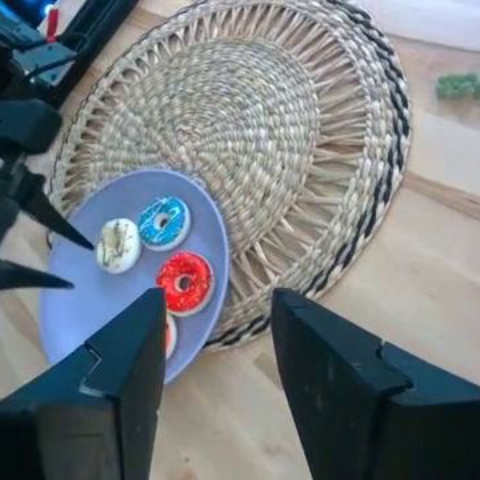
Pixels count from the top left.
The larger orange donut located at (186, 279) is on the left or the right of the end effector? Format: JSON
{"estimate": "left"}
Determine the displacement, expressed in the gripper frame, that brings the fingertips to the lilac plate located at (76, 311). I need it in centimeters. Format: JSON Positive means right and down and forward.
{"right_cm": -11.3, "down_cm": 15.0, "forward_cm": 25.6}
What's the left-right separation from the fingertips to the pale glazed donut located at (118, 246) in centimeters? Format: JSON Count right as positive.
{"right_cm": -7.2}
